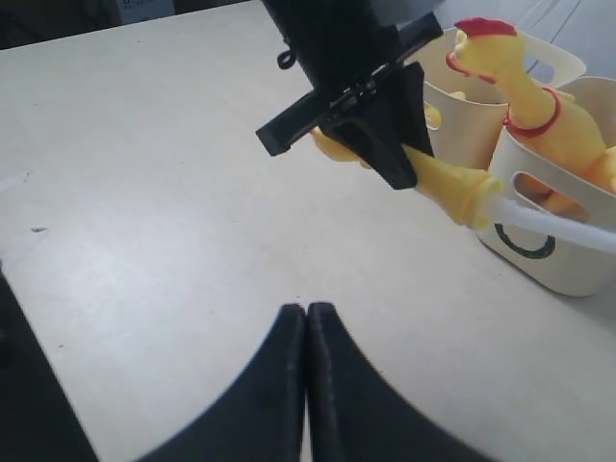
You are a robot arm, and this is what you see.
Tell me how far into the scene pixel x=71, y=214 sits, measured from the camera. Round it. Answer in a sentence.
The camera depth at pixel x=71, y=214 is 55 centimetres.

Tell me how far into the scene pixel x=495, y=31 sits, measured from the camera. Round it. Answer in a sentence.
The camera depth at pixel x=495, y=31 is 36 centimetres.

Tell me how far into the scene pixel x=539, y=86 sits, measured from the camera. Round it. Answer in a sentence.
The camera depth at pixel x=539, y=86 is 45 centimetres.

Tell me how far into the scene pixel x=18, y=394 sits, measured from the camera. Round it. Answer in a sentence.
The camera depth at pixel x=18, y=394 is 40 centimetres.

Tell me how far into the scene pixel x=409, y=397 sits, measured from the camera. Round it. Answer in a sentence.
The camera depth at pixel x=409, y=397 is 42 centimetres.

